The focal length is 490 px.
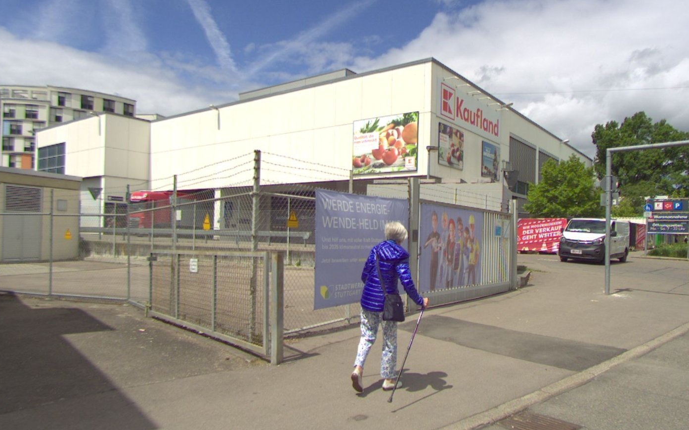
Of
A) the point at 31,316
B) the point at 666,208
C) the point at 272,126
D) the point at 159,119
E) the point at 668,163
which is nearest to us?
the point at 31,316

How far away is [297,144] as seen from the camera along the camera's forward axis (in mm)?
36905

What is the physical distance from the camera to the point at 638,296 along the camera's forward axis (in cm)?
1148

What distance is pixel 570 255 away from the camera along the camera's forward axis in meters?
20.5

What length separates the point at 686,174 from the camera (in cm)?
6020

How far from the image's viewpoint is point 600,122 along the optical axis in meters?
67.7

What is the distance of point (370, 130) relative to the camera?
32.7 m

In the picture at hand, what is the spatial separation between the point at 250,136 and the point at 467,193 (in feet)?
94.1

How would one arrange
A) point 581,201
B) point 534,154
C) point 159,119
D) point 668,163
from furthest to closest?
point 668,163 → point 159,119 → point 534,154 → point 581,201

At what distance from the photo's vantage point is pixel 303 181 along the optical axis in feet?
119

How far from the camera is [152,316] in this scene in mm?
8775

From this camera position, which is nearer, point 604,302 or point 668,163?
point 604,302

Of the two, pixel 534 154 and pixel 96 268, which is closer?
pixel 96 268

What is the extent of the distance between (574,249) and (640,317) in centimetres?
1228

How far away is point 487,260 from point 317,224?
20.2 ft

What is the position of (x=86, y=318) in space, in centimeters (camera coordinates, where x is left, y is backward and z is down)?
(437, -833, 169)

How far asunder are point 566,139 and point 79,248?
4723cm

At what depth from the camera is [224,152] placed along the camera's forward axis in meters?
42.3

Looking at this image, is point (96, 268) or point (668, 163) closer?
point (96, 268)

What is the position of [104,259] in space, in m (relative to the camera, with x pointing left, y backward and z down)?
(11.77, -24.16, 2.14)

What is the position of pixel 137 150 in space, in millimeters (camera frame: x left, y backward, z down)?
(20430, -48941, -6111)

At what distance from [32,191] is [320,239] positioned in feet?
71.6

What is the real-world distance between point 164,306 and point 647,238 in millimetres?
42982
